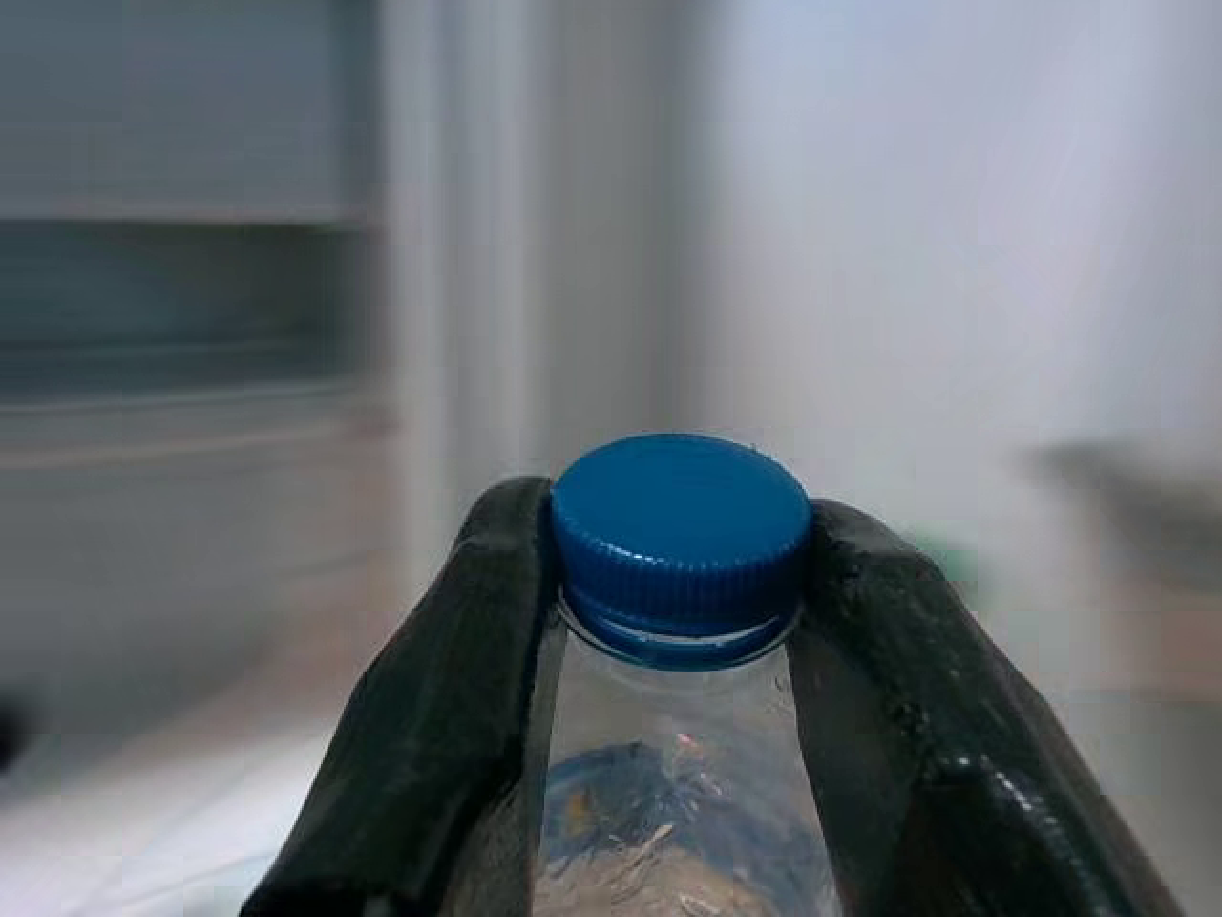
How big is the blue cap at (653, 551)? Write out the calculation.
True span ≈ 2.5 cm
Edges: (560, 551), (802, 551)
Span in the image = 802 − 560 = 242 px
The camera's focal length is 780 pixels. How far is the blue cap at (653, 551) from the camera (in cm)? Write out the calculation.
Distance from the camera = focal length × true span / span in the image = 780 × 2.5 / 242 = 8.1 cm
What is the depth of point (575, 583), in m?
0.080
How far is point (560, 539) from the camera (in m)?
0.082
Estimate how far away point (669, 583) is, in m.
0.074
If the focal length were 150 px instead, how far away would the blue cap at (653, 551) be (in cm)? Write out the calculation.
Distance from the camera = focal length × true span / span in the image = 150 × 2.5 / 242 = 1.5 cm
